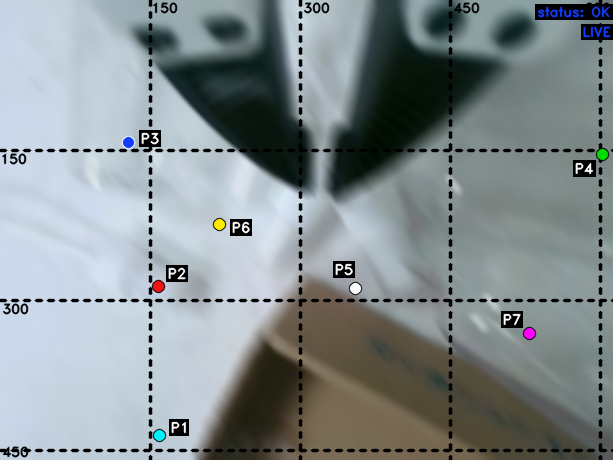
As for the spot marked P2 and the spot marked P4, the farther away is the spot marked P2.
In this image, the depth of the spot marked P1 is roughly 0.231 m.
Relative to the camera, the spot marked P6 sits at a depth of 0.186 m.
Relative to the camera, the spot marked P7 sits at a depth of 0.165 m.
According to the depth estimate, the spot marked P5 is 0.178 m from the camera.
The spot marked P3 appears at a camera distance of 0.184 m.
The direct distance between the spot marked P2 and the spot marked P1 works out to 0.098 m.
